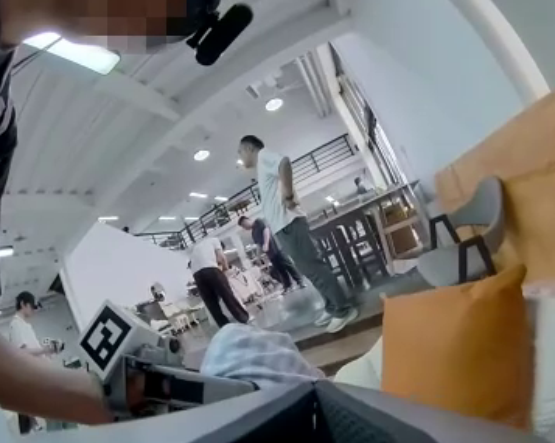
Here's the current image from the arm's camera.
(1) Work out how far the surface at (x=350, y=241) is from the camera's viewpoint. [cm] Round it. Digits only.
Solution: 250
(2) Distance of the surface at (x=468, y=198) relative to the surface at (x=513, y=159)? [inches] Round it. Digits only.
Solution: 21
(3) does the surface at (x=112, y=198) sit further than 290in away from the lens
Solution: No.
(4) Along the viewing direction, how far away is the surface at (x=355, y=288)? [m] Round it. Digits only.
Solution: 2.24
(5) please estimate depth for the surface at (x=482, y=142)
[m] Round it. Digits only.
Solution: 0.91
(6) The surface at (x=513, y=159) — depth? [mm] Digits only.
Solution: 703
